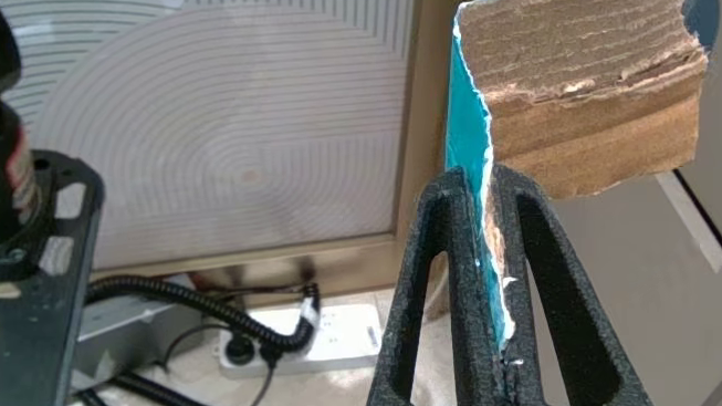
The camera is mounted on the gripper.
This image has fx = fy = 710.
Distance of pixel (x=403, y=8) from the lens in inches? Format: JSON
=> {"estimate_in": 32.3}
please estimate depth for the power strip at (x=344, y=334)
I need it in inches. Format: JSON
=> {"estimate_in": 43.0}
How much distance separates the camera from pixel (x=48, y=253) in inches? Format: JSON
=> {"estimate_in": 20.0}
